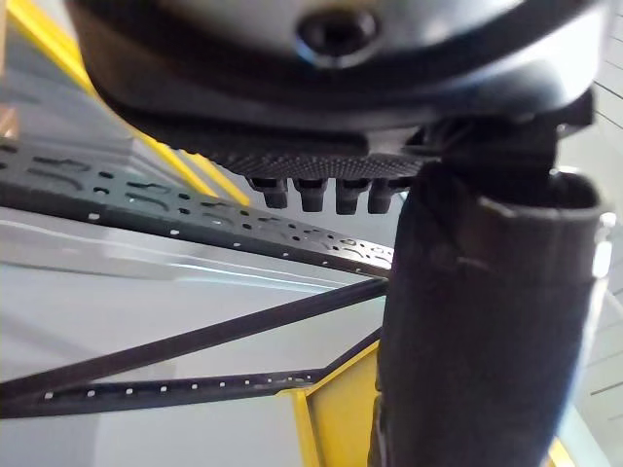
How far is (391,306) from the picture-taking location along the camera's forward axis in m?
0.069

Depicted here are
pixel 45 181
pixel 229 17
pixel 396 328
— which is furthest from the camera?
pixel 45 181

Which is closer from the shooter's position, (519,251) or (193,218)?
(519,251)

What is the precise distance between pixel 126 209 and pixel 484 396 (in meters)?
0.266

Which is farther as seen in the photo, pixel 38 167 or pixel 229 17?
pixel 38 167

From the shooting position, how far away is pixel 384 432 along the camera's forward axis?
79 mm

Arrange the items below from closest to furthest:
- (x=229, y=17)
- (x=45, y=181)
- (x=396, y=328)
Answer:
1. (x=229, y=17)
2. (x=396, y=328)
3. (x=45, y=181)

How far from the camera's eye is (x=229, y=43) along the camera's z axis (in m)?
0.043

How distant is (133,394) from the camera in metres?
0.555

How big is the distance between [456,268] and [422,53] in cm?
3.6

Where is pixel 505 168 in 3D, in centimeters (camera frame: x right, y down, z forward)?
(3.2, -1.5, 5.2)

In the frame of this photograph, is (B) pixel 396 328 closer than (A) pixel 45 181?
Yes

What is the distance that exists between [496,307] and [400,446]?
0.149ft

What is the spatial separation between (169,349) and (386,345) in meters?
0.485

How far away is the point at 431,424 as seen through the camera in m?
0.063

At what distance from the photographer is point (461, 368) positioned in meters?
0.056

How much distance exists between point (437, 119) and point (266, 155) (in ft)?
0.113

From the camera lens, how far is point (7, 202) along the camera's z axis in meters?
0.192

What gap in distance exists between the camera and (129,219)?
235 millimetres

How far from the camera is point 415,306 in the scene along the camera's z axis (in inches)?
2.45

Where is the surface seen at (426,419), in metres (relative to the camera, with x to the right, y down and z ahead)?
(0.022, 0.037, 0.064)

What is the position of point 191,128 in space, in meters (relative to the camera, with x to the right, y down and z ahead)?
(-0.025, -0.023, 0.054)

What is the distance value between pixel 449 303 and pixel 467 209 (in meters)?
0.018
